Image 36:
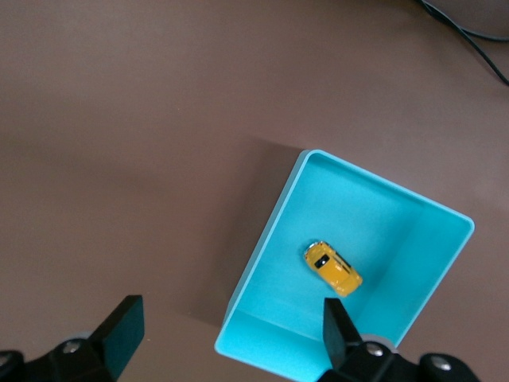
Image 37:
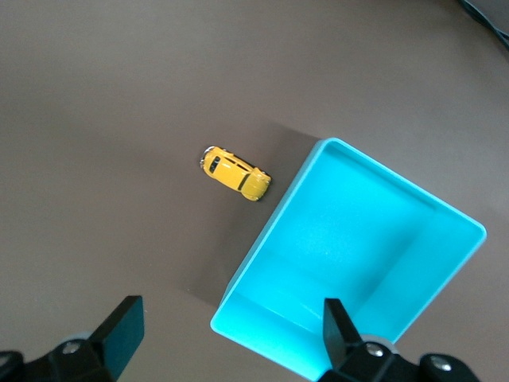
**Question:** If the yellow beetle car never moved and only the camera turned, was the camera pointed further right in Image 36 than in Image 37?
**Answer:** no

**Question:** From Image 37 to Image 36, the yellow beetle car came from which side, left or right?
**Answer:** left

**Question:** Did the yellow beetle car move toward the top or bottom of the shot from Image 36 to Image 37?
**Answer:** top

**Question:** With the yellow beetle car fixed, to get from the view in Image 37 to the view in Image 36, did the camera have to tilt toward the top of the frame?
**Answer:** yes

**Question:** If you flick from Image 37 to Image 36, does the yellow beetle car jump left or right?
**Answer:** right

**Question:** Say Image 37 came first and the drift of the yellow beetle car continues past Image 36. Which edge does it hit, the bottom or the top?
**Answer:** the bottom

